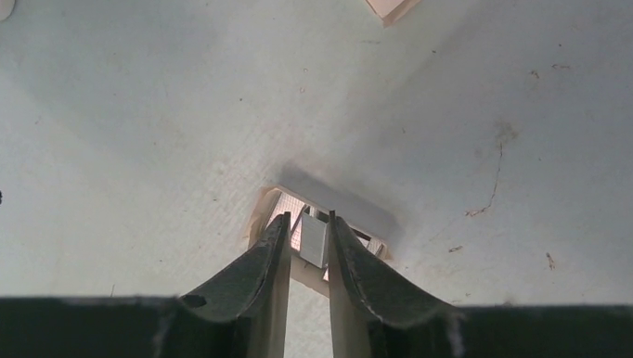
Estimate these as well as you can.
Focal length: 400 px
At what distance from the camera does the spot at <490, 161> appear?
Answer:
16.0 cm
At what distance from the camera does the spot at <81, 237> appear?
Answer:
21.9 cm
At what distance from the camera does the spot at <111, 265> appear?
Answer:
21.8 cm
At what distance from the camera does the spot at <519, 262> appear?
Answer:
16.6 cm
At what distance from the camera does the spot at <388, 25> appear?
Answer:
15.3 cm
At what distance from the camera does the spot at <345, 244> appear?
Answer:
10.9 cm
